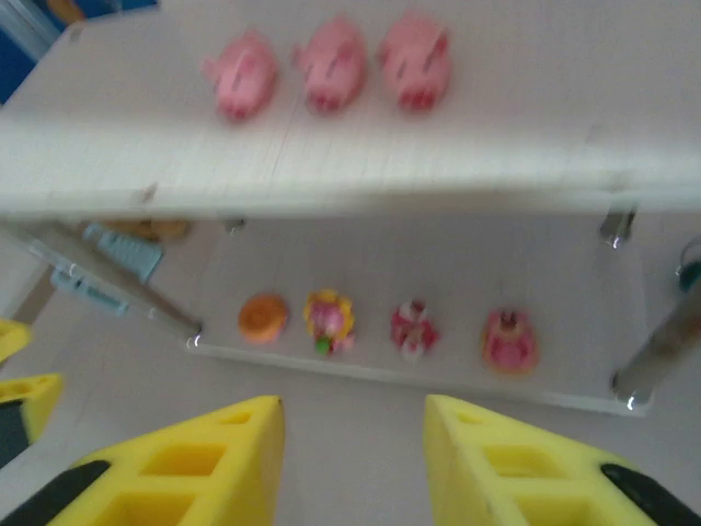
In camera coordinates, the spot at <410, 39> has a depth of 7in.
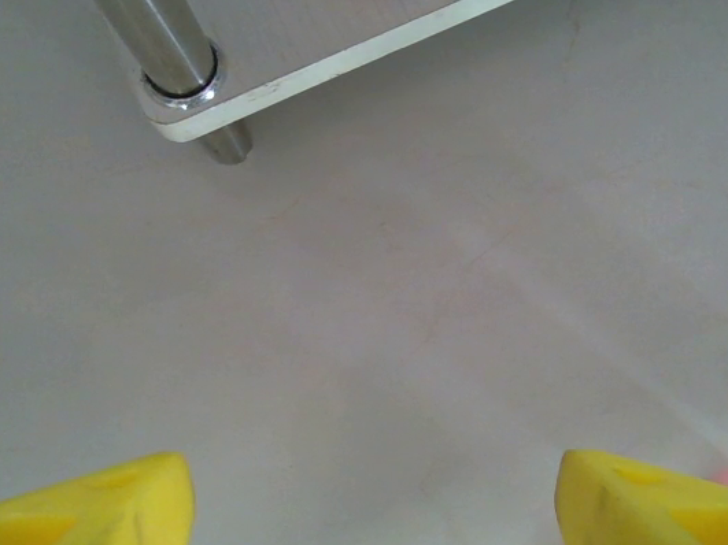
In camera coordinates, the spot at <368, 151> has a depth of 10in.
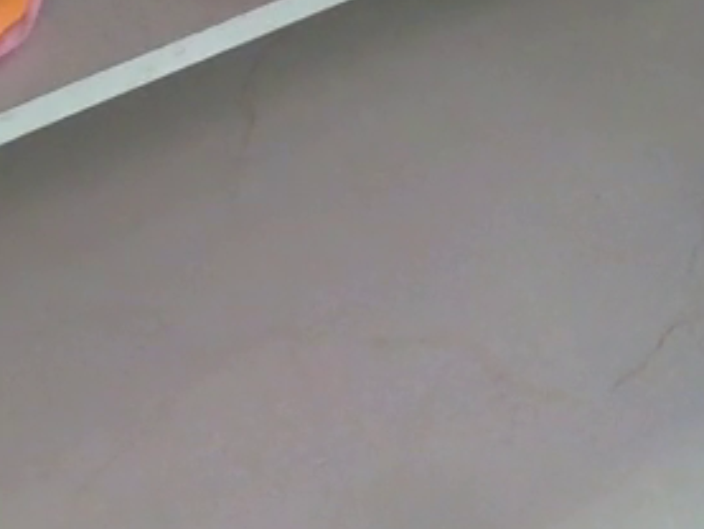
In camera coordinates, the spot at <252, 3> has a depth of 11in.
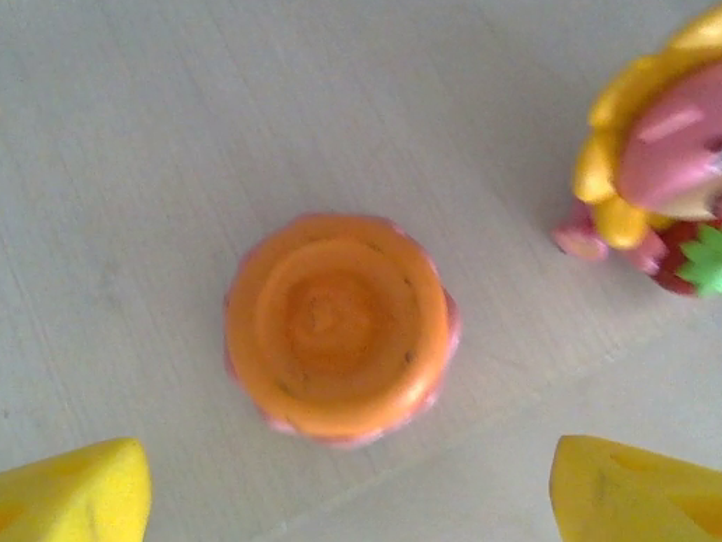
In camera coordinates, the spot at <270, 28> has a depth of 7in.
